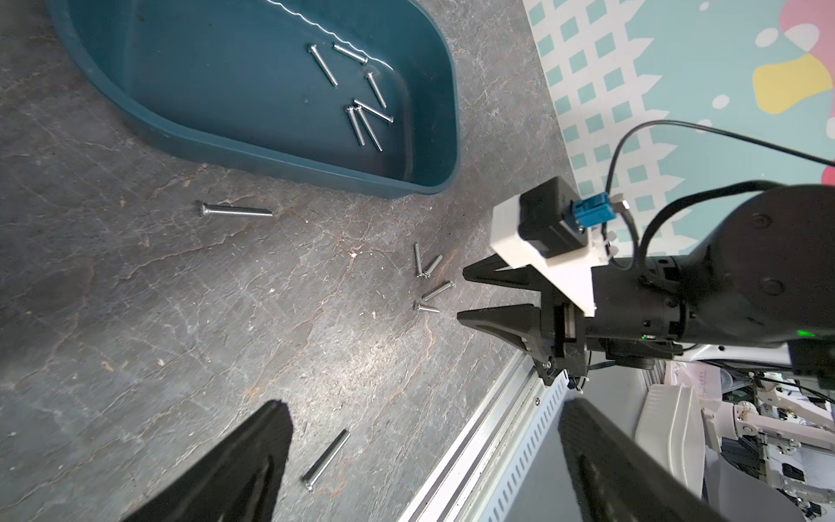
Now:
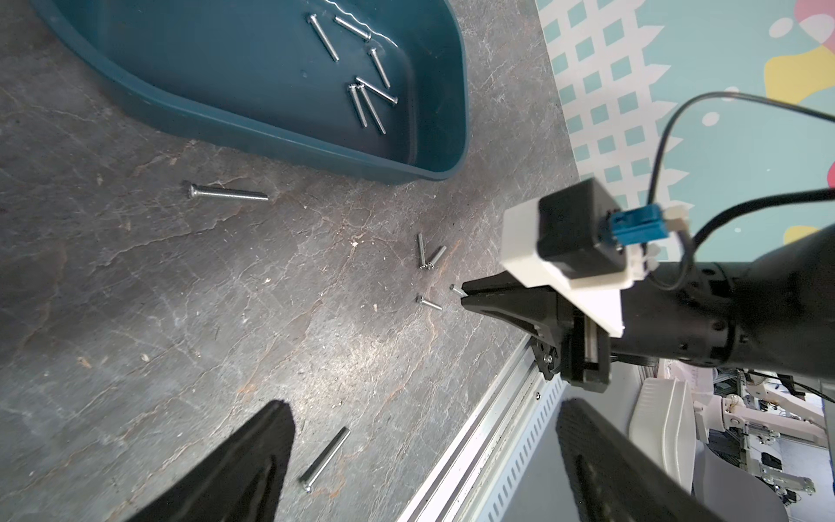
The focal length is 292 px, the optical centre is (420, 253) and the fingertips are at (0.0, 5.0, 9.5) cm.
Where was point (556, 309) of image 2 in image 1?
[539, 322]
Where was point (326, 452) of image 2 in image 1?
[326, 453]
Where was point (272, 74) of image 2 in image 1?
[275, 101]
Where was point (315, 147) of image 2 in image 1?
[315, 169]
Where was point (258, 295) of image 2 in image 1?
[263, 304]
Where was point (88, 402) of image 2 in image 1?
[111, 402]
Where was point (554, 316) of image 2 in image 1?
[538, 328]
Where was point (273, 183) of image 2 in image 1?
[277, 200]
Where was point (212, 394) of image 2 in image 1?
[220, 396]
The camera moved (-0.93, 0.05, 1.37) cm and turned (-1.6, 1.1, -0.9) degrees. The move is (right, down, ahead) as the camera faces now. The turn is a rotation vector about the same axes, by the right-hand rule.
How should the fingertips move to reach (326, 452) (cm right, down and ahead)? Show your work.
Same point in image 1: (326, 453)
Lens distortion: small
With the camera's turn undone = (326, 453) rotated by (1.6, -1.1, 0.9) degrees = (319, 441)
Disparity in y = 441 - 452 = -11 px
Pixels from centre = 441 - 253 = 188 px
Depth = (focal length * move down - pixels from centre * move ahead) / disparity = (292 * 0.05 - 188 * 1.37) / (-11) = (14.6 - 257.56) / (-11) = -242.96 / (-11) = 22.1 cm
Right of the camera ~ -7.2 cm
Down from the camera ~ 14.1 cm
Offset = (right, down, depth) - fingertips = (-7.2, 14.1, 22.1) - (0.0, 5.0, 9.5) = (-7.2, 9.1, 12.6) cm
Between the fingers? no
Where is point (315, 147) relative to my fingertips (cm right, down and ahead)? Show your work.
Same point in image 1: (315, 169)
Lens distortion: small, but non-square pixels can throw off triangulation
Depth by eye ~ 16.1 cm
Right of the camera ~ -5.8 cm
Down from the camera ~ -5.5 cm
Offset = (right, down, depth) - fingertips = (-5.8, -5.5, 16.1) - (0.0, 5.0, 9.5) = (-5.8, -10.5, 6.6) cm
Between the fingers? no
